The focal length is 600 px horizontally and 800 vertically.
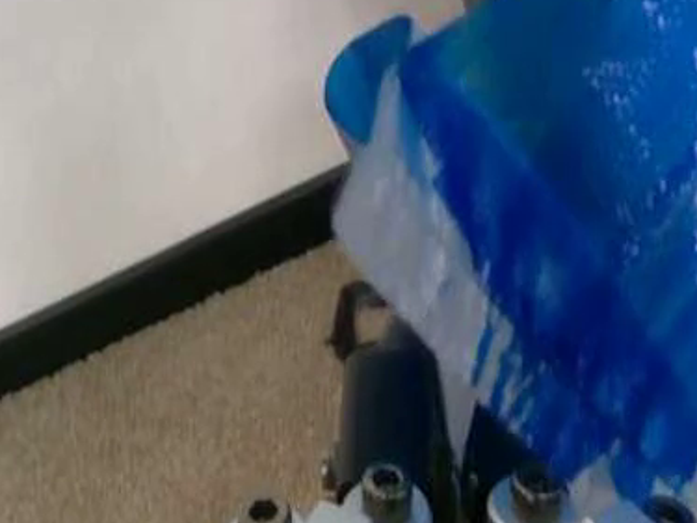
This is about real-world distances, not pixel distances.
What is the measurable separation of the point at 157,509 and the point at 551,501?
413mm

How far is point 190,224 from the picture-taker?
20.06 inches

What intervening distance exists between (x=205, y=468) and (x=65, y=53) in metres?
0.238

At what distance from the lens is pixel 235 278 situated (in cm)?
54.0

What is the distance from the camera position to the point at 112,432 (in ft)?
1.622

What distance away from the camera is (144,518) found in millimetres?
441

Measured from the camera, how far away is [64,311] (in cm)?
51.7

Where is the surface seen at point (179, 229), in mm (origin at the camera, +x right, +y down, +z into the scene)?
(-140, -18, 510)

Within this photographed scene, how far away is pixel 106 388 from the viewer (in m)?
0.521

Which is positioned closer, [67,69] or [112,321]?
[67,69]

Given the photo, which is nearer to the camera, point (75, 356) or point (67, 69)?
point (67, 69)

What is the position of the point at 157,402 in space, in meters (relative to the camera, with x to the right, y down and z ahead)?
(-0.158, 0.088, 0.499)

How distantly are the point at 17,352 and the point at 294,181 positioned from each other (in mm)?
265

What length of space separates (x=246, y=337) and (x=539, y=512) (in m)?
0.443

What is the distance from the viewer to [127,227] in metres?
0.497

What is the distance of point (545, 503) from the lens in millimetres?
85

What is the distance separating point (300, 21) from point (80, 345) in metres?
0.288

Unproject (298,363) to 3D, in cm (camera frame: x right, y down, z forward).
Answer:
(-4.0, 6.2, 48.4)

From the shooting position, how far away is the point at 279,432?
45.2 centimetres

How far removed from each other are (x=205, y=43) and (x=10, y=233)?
19.2 cm
